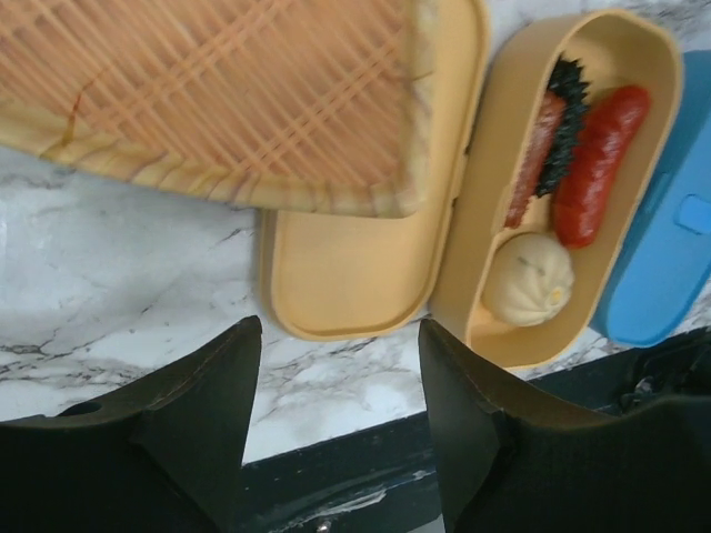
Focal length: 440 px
> Suppose you stand behind the camera facing the same way. Which shoulder, right or left, is the blue lid closer to?
right
> If a spotlight crossed the photo starting at the right edge, would it light the blue lid before or after lighting the centre?
before
> From which side should air be blown at the red sausage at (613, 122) to move it away from the photo's middle, right or left?
left
> Tapping the red sausage on its right edge sends it which way, away from the centre or toward the centre of the image?
toward the centre
